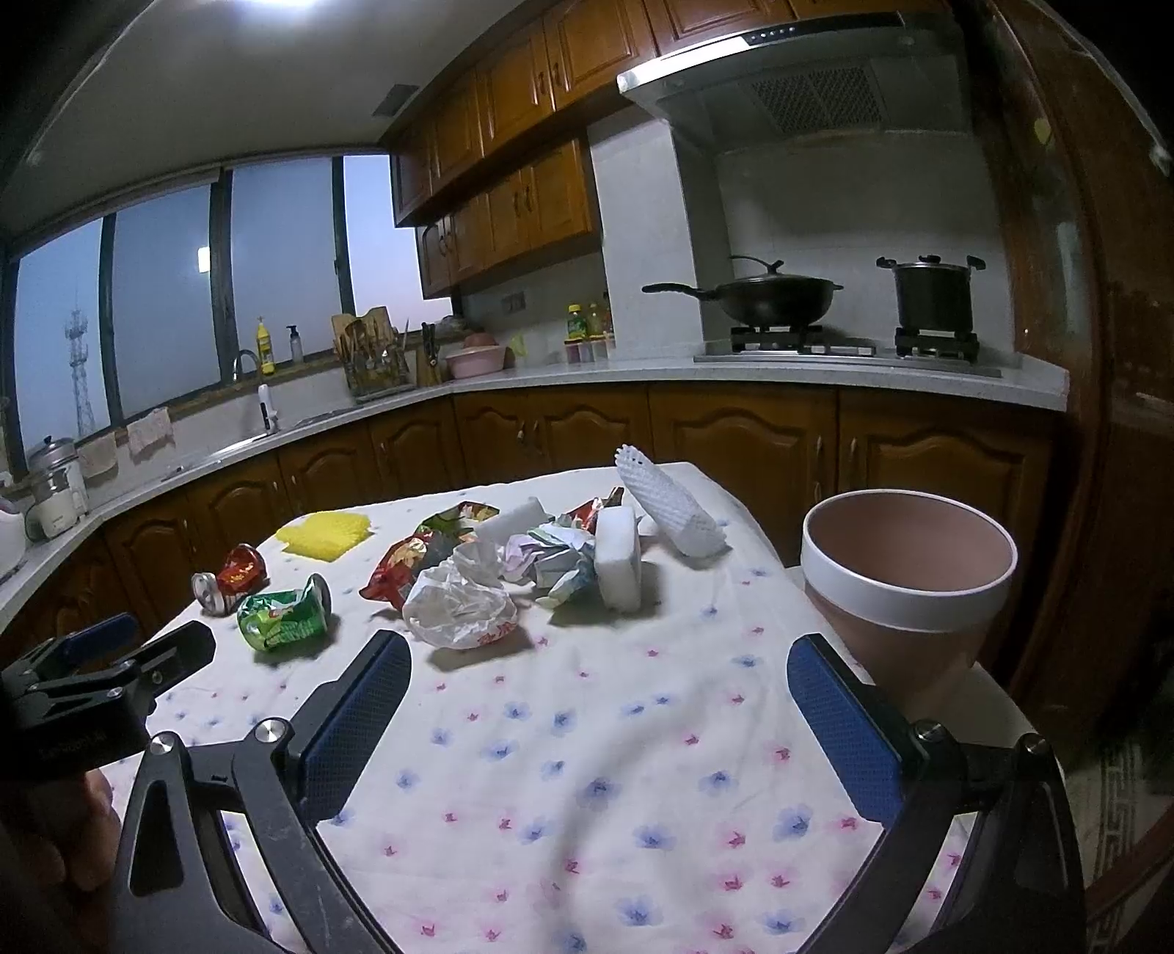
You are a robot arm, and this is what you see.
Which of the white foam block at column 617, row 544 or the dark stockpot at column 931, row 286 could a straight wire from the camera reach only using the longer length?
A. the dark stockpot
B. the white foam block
A

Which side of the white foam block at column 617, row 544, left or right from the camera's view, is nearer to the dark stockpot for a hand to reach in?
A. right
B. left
A

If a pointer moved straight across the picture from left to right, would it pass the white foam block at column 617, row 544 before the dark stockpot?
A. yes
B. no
A

